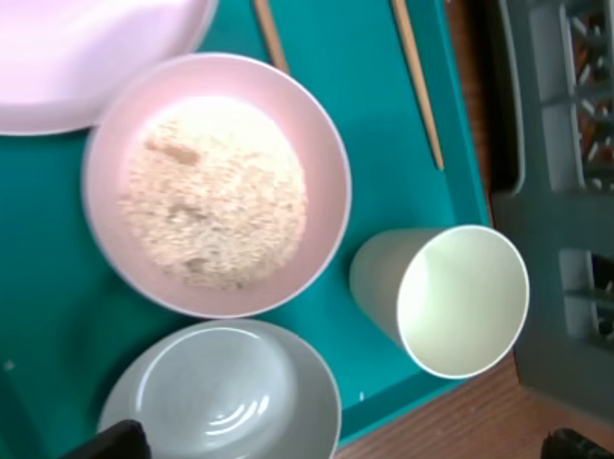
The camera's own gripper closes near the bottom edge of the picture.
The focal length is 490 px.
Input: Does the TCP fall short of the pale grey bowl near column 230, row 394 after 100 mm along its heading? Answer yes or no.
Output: Yes.
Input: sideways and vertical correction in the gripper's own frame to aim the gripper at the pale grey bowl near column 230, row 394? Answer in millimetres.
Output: 68 mm to the left, 118 mm down.
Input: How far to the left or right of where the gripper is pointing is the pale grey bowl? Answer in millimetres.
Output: 68 mm to the left.
